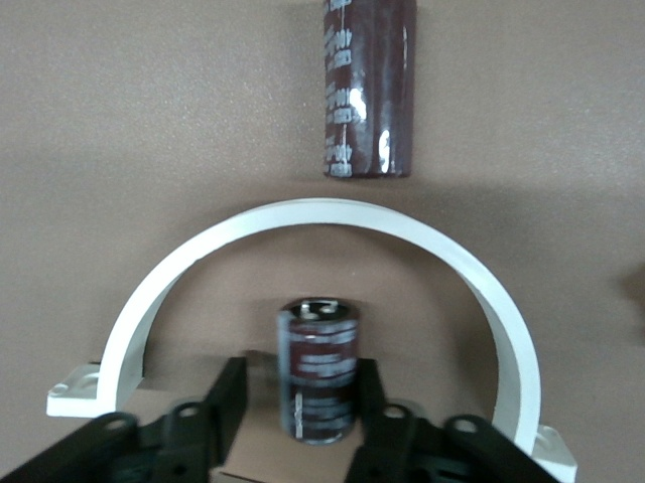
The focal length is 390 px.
- is the small dark electrolytic capacitor narrow enough for a gripper opening of 70 mm?
1. Yes
2. No
- 1
- With respect to the picture, does the white arc-shaped bracket head down or up to reach the small dark electrolytic capacitor?
1. down
2. up
- 1
